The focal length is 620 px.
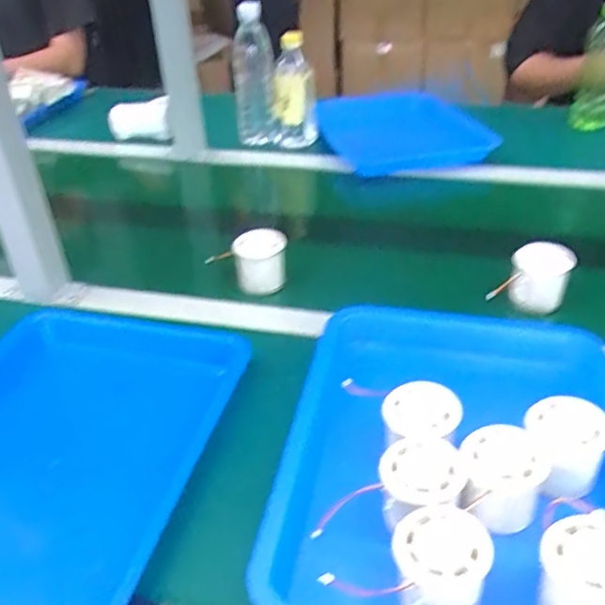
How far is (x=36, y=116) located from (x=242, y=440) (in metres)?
1.02

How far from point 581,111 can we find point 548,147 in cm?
8.3

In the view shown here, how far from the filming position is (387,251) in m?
1.13

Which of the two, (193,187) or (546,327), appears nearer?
(546,327)

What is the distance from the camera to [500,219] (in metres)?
1.04

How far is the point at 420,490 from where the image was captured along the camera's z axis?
0.42 metres

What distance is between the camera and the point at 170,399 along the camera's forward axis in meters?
0.61

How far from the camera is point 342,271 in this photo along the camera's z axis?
117.4 cm

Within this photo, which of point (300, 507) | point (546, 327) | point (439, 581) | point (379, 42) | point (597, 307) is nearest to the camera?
point (439, 581)

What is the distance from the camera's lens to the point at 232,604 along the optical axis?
16.50 inches

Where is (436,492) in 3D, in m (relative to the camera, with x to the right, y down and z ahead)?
(0.091, 0.129, 0.420)

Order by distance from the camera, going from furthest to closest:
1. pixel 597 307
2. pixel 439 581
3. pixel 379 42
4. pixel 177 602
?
pixel 379 42, pixel 597 307, pixel 177 602, pixel 439 581

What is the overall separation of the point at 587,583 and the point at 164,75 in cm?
98.7

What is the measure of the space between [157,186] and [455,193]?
594mm

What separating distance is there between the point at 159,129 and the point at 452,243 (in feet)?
1.83

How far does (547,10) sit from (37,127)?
1097 millimetres

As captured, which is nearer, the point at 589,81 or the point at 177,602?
the point at 177,602

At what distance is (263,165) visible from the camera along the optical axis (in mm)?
1095

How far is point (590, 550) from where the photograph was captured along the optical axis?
1.229 feet

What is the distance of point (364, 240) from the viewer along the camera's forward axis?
3.681 feet

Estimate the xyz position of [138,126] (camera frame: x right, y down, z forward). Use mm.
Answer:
(-320, -343, 1209)

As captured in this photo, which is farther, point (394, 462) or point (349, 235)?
point (349, 235)

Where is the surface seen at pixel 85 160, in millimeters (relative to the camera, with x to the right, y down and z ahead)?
(-414, -271, 1181)
